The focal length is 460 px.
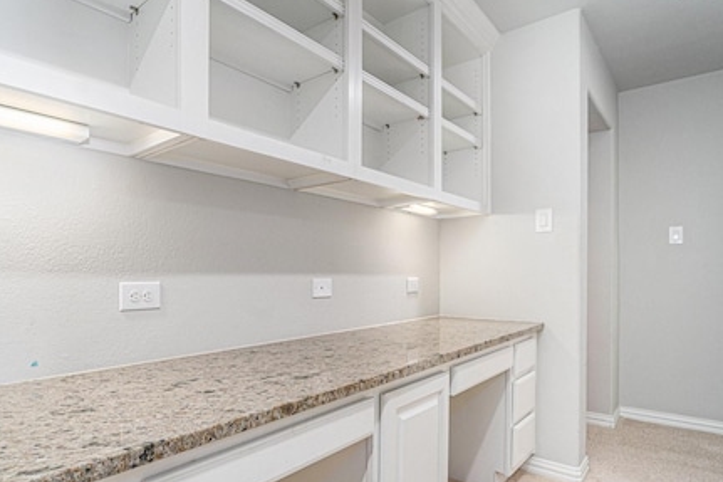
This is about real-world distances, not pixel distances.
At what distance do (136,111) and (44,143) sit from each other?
12.3 inches

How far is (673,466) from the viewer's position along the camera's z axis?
2.74 metres

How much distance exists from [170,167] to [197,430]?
911 millimetres

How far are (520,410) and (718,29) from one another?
2425 mm

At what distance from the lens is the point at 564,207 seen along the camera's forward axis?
261 cm

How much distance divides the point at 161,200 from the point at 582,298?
2.24m

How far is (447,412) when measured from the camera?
1.65 metres

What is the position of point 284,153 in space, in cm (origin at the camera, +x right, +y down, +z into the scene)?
(-24, -26, 139)

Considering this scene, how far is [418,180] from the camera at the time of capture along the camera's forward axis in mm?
2220

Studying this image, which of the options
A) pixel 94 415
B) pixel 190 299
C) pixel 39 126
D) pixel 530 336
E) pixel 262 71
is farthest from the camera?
pixel 530 336

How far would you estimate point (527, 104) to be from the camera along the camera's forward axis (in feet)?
9.12

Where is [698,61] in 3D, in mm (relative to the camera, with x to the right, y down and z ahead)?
(2145, -1137, 3360)

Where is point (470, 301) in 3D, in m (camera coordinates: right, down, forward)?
(0.64, 0.38, 2.84)

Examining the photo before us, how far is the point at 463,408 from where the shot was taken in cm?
239

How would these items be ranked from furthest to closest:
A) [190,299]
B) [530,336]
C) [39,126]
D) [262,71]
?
1. [530,336]
2. [262,71]
3. [190,299]
4. [39,126]

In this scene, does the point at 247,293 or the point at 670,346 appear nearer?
the point at 247,293

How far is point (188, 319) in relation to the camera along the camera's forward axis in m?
1.41

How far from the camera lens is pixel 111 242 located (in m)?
1.23

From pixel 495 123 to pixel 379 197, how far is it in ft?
3.77

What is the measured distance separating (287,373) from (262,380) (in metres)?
0.10

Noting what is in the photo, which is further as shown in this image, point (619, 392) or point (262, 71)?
point (619, 392)

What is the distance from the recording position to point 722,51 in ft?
10.6

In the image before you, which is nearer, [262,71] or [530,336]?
[262,71]
